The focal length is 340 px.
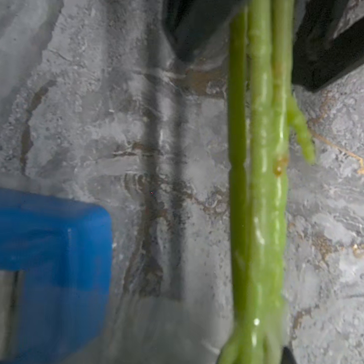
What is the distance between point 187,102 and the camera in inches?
5.38

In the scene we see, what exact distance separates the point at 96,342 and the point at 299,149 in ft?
0.362

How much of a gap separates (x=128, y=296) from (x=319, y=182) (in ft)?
0.290

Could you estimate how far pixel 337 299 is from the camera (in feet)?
0.417

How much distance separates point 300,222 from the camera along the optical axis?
0.128 m

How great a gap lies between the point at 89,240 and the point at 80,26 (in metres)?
0.079

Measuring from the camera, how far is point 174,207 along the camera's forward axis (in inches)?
5.58

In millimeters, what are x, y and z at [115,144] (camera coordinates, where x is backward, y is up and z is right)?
(-146, 15, -25)

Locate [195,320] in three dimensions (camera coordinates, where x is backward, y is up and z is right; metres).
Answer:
(-0.143, -0.051, 0.007)

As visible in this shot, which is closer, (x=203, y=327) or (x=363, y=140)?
(x=363, y=140)

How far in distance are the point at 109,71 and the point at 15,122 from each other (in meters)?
0.043

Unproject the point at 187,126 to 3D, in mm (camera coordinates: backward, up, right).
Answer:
(-138, 21, 3)

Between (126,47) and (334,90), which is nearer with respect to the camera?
(334,90)

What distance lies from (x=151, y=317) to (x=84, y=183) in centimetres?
5.8

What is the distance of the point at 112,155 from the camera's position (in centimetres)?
14.7

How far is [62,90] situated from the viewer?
15.1cm

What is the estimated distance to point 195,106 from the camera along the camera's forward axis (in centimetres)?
13.6

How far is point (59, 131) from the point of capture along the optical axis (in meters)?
0.152

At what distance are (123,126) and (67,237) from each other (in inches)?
1.75

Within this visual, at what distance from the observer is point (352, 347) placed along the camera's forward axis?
0.127m

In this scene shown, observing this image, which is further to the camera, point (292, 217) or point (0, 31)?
point (0, 31)
